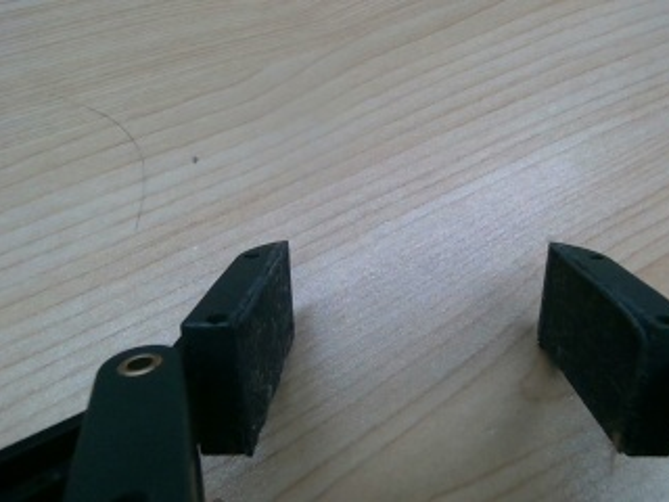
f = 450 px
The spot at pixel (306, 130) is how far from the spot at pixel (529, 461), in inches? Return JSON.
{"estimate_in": 5.7}

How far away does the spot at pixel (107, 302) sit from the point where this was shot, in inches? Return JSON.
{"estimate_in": 5.1}

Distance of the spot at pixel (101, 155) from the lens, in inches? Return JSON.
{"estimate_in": 6.1}

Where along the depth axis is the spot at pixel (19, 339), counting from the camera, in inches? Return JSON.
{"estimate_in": 4.9}

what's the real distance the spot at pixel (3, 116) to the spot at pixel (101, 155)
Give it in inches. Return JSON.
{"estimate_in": 1.3}

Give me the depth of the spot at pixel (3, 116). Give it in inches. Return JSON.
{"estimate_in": 6.1}

